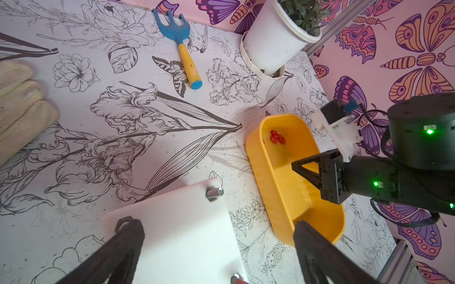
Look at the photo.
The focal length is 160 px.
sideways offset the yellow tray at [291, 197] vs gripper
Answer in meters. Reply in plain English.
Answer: Laterally, the yellow tray lies away from the gripper tips by 0.165 metres right.
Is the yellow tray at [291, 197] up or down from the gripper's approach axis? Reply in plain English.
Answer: In the tool frame, pointing straight at the yellow tray at [291, 197] requires the gripper to move down.
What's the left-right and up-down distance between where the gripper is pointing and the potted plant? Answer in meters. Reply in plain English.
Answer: In its own frame, the gripper should go toward the potted plant by 0.145 metres right and 0.135 metres up.
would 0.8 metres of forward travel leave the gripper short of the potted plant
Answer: no
